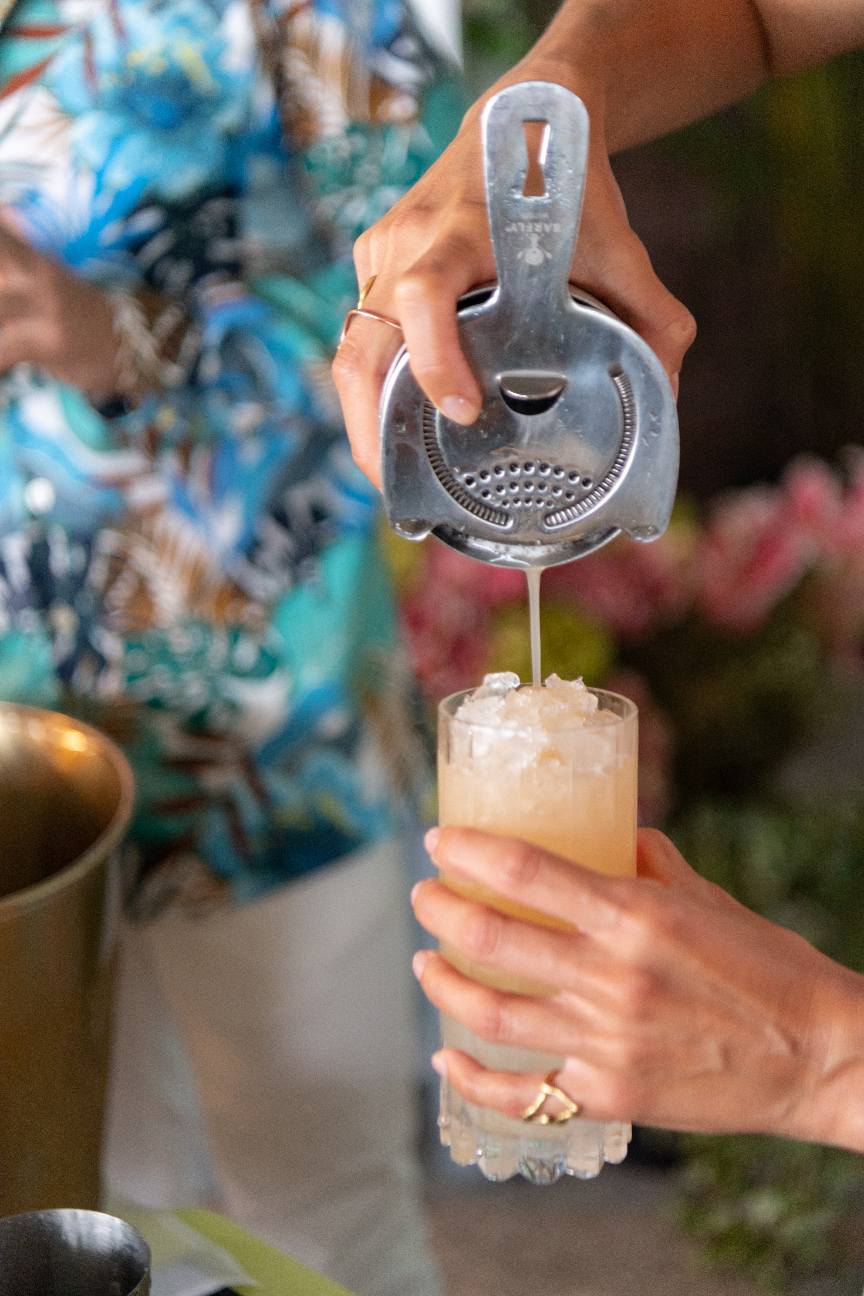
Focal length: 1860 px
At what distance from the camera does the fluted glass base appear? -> 59.5 cm
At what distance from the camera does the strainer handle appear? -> 51.6 cm
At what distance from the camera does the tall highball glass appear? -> 57.5 cm
